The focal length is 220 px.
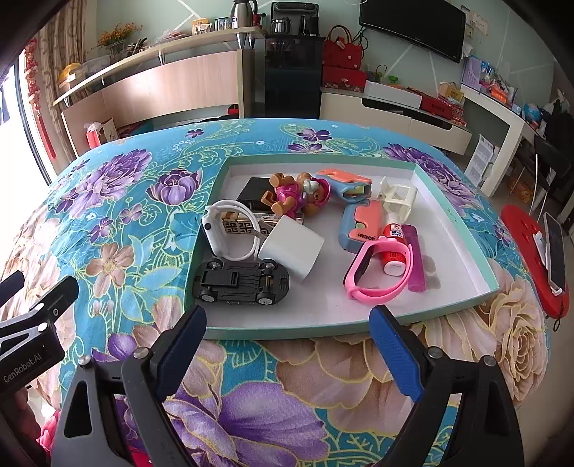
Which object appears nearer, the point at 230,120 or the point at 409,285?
the point at 409,285

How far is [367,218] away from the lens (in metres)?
0.210

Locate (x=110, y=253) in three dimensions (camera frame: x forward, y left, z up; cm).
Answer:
(20.1, 20.9, -0.7)

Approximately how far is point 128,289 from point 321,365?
0.623ft

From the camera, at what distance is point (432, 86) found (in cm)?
116.2

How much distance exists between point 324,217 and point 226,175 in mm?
140

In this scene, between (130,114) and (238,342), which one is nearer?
(238,342)

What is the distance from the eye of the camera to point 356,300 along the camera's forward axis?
6.92 inches

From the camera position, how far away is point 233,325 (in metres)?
0.160

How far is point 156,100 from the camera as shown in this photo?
1107 mm

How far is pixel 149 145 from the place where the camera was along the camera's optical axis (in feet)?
1.239

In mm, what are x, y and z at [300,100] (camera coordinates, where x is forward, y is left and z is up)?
(1088, -86, 864)

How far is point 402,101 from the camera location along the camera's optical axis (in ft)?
3.590

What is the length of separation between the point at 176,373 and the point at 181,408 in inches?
3.49

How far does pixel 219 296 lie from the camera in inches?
6.10

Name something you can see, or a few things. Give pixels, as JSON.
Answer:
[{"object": "phone", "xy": [553, 251]}, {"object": "wall television", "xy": [412, 25]}, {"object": "white desk", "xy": [502, 115]}, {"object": "white watch", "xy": [229, 234]}, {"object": "pink band", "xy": [373, 269]}, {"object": "red bottle", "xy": [393, 233]}]

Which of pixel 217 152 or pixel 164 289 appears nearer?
pixel 164 289

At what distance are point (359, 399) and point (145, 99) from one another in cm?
184.7
